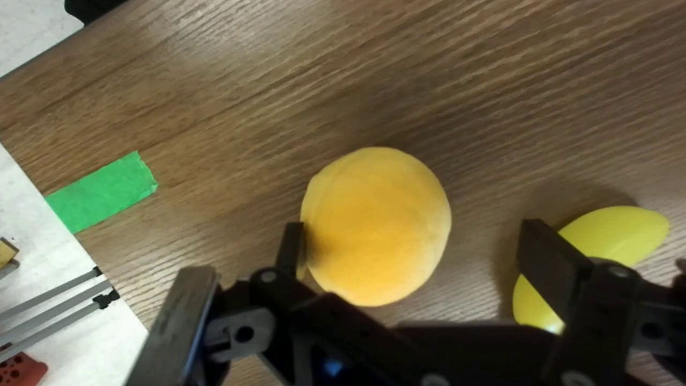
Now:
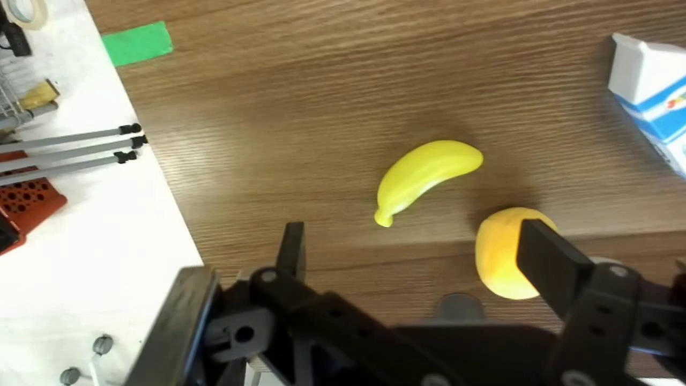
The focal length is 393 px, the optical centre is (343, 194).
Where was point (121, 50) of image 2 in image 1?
[78, 209]
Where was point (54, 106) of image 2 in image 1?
[15, 265]
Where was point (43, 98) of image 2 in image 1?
[1, 260]
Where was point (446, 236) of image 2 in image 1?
hidden
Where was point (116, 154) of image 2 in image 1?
[95, 300]
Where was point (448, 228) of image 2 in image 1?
hidden
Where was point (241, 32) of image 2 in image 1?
[258, 136]
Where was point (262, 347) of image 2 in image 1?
on the gripper
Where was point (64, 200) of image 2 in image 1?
[44, 368]
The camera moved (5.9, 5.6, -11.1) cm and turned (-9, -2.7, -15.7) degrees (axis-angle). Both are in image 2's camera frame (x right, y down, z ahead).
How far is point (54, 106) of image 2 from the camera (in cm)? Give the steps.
Match in image 1: (15, 265)
Lens distortion: small
Without the rotation = (15, 265) rotated by (9, 2.7, 15.7) degrees = (46, 117)
Disparity in y = 117 - 106 = 11 px
Pixels from centre = 117 - 194 = -77 px
Depth = (focal length * move down - pixels from centre * move ahead) / disparity = (393 * 5.6 - (-77) * (-11.1)) / 11 = (2200.8 - 854.7) / 11 = 1346.1 / 11 = 122.4 cm
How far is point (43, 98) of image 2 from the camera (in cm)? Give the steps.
Match in image 1: (1, 260)
Lens distortion: small
Without the rotation = (1, 260) rotated by (9, 2.7, 15.7) degrees = (34, 108)
Disparity in y = 108 - 98 = 10 px
Pixels from centre = 108 - 194 = -86 px
Depth = (focal length * move down - pixels from centre * move ahead) / disparity = (393 * 5.6 - (-86) * (-11.1)) / 10 = (2200.8 - 954.6) / 10 = 1246.2 / 10 = 124.6 cm
